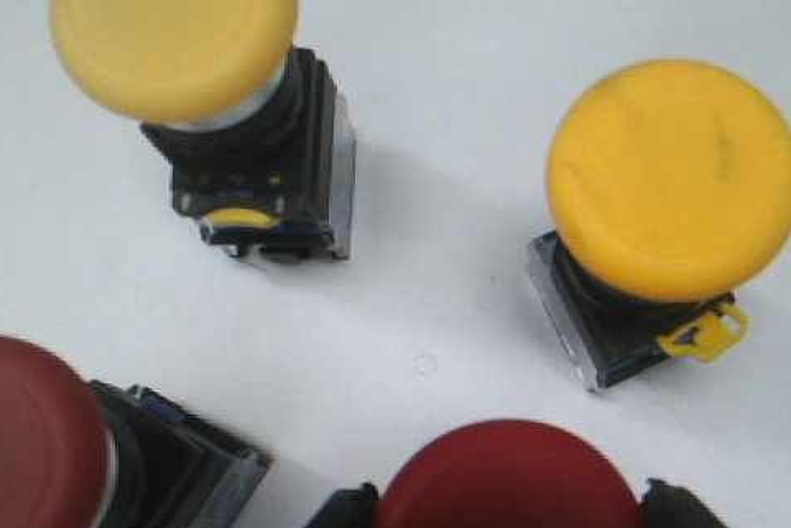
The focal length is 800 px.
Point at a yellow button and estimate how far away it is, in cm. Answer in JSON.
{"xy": [676, 171], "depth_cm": 12.0}
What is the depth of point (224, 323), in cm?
19.3
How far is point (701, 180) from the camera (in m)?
0.12
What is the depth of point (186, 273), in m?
0.20
